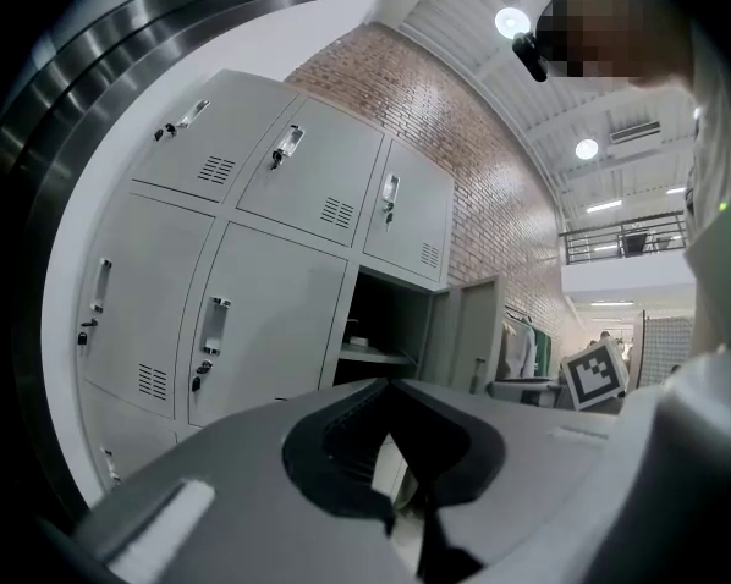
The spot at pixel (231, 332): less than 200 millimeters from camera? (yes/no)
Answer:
no
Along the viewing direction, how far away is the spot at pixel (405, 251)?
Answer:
about 485 millimeters
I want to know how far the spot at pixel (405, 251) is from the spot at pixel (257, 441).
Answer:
about 488 millimeters
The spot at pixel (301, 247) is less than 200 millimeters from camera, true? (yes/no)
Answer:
no
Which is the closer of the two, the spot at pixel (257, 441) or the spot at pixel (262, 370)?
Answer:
the spot at pixel (257, 441)
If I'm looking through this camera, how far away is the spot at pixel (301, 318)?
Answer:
about 369 millimeters
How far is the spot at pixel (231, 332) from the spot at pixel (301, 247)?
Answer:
about 219 millimeters
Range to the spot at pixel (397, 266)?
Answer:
about 472 millimeters
